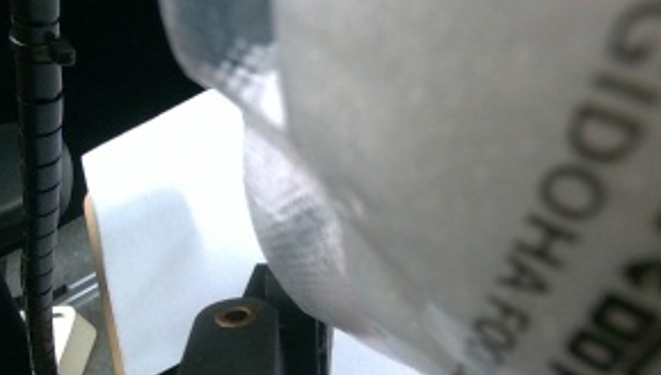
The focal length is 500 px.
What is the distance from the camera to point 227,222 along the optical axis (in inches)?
12.11

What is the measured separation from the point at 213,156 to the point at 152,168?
4.9cm

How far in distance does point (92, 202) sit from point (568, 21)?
1.226 feet

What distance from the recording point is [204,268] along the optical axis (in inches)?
11.41

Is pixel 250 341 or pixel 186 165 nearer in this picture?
pixel 250 341

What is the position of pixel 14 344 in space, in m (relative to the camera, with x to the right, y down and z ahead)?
(-0.191, 0.096, 0.307)

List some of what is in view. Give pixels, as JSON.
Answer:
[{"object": "pouch", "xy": [563, 145]}]

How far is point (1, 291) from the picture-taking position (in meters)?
0.284

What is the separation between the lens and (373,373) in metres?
0.217

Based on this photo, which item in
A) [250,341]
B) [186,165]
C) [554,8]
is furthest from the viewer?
[186,165]

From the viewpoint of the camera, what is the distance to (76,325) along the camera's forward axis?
3.539 feet

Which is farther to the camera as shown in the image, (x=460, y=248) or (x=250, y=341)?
(x=250, y=341)

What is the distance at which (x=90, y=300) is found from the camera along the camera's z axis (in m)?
1.150

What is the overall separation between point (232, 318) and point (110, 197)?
30.6cm

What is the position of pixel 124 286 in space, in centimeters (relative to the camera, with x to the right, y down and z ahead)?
(-12.2, 6.0, 30.0)

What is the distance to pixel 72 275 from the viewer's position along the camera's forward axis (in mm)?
1222

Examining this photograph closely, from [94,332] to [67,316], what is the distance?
0.217 feet

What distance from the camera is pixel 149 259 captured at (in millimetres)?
308
